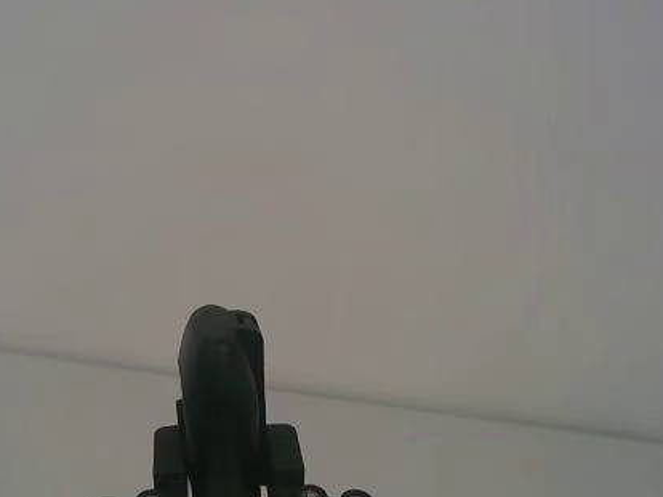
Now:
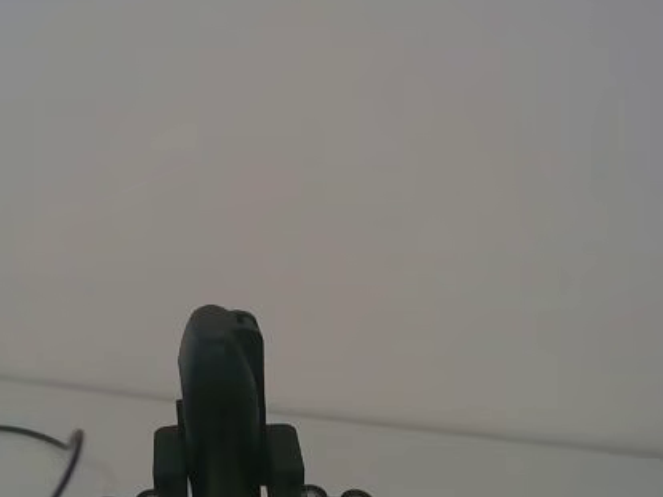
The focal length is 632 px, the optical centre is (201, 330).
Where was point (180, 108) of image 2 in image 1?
[108, 33]
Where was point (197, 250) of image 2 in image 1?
[109, 196]
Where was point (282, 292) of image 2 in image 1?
[197, 249]
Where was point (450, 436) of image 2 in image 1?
[354, 408]
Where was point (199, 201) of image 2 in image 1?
[117, 140]
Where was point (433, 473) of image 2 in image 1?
[341, 441]
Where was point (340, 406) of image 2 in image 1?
hidden
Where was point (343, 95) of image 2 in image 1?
[287, 42]
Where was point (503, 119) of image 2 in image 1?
[441, 89]
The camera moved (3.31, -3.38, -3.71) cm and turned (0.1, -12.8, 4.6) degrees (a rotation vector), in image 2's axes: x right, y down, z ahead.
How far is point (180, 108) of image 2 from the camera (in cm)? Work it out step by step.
Same point in image 1: (108, 33)
Lens distortion: small
Corrected for the turn = (108, 33) rotated by (-0.1, 12.8, -4.6) degrees = (227, 41)
Disparity in y = 41 - 108 = -67 px
Pixels from centre = 41 - 330 = -289 px
Depth = (focal length * move down - pixels from centre * move ahead) / disparity = (632 * (-3.38) - (-289) * (-3.71)) / (-67) = (-2136.16 - 1072.19) / (-67) = -3208.35 / (-67) = 47.9 cm
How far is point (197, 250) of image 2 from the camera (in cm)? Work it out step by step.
Same point in image 1: (109, 196)
Lens distortion: small
Corrected for the turn = (109, 196) rotated by (-0.1, 12.8, -4.6) degrees = (240, 200)
Disparity in y = 200 - 250 = -50 px
Pixels from centre = 200 - 330 = -130 px
Depth = (focal length * move down - pixels from centre * move ahead) / disparity = (632 * (-3.38) - (-130) * (-3.71)) / (-50) = (-2136.16 - 482.3) / (-50) = -2618.46 / (-50) = 52.4 cm
